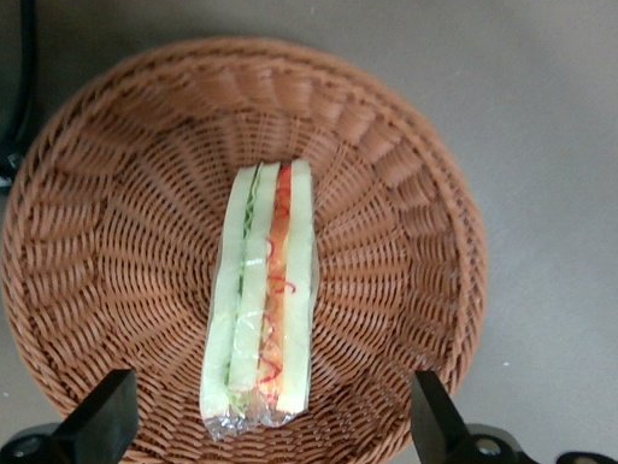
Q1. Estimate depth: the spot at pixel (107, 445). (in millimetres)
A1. 126 millimetres

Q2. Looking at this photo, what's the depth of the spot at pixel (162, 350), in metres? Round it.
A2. 0.34 metres

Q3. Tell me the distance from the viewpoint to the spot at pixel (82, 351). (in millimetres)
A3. 318 millimetres

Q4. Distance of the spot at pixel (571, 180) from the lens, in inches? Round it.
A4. 12 inches

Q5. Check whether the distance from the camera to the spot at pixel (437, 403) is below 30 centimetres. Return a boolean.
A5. true

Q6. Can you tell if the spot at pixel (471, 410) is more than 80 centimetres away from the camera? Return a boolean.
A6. false

